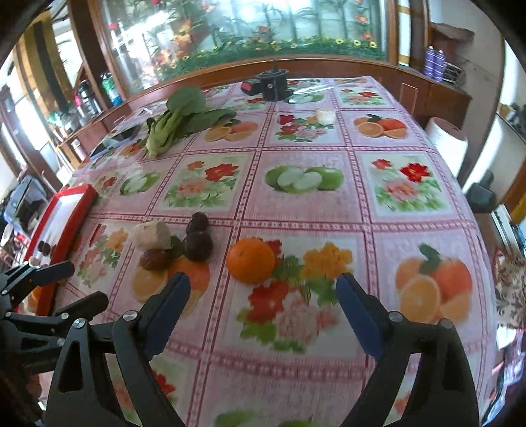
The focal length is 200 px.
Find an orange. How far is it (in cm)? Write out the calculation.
Pixel: (251, 260)
Edges: (228, 252), (273, 268)
Size in pixels = √((273 − 228)² + (268 − 252)²) = 48 px
True size ≈ 3.5 cm
Distance = focal length × true size / size in pixels = 200 × 3.5 / 48 = 14.6 cm
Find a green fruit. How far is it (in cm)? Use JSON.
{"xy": [333, 177], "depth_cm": 20.8}
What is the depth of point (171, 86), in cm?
99.4
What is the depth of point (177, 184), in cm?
24.5
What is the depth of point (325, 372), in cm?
10.4
